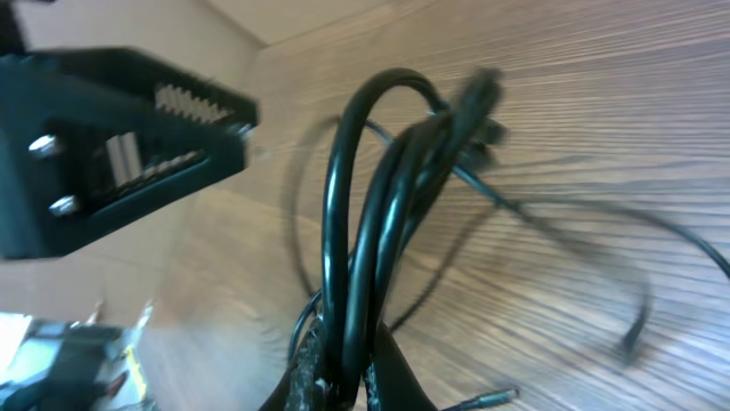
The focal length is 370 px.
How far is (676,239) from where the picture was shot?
25.1 centimetres

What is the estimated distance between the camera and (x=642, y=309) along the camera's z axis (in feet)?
0.822

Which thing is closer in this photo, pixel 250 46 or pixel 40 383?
pixel 250 46

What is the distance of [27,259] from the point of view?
0.125 m

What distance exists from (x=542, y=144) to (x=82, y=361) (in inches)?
131.57

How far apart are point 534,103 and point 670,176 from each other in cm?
13.5

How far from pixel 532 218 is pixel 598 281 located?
0.237 ft

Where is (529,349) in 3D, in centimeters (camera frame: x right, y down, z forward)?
(13.3, 11.5, 29.0)

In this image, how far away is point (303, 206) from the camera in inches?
22.56

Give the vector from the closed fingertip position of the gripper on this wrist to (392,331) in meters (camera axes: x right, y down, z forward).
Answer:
(0.033, 0.097, 0.288)

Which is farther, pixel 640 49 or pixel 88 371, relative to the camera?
pixel 88 371

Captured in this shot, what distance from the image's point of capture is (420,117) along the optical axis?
0.464 m

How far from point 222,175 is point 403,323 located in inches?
11.18

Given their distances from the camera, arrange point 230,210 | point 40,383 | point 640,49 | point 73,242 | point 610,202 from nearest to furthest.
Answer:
1. point 73,242
2. point 610,202
3. point 640,49
4. point 230,210
5. point 40,383

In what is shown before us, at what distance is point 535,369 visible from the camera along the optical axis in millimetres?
282

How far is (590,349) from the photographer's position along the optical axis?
0.263 metres

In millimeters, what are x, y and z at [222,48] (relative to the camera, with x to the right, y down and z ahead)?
(-350, -392, 929)

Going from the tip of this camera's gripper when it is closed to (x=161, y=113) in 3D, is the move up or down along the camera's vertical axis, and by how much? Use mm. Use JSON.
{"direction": "up", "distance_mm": 66}

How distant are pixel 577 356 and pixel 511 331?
1.99 inches

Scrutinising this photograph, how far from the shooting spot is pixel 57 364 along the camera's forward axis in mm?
2515

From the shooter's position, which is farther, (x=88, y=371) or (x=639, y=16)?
(x=88, y=371)

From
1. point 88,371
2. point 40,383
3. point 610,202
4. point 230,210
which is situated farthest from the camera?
point 88,371

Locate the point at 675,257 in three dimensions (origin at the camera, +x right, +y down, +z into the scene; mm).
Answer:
(213, 36, 248)

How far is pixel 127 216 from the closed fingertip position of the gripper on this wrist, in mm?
101

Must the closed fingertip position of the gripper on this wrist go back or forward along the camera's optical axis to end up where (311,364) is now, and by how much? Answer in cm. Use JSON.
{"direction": "back", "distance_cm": 2.7}

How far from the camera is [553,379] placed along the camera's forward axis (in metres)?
0.272

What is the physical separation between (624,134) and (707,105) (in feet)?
0.167
